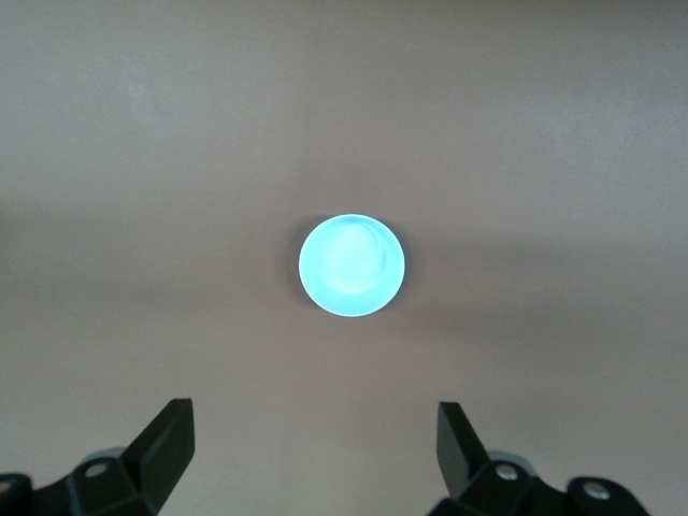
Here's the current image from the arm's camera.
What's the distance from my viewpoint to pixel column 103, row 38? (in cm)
45.5
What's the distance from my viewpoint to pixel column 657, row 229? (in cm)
50.6
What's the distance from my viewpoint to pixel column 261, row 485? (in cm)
59.8
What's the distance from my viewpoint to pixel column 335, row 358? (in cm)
54.9
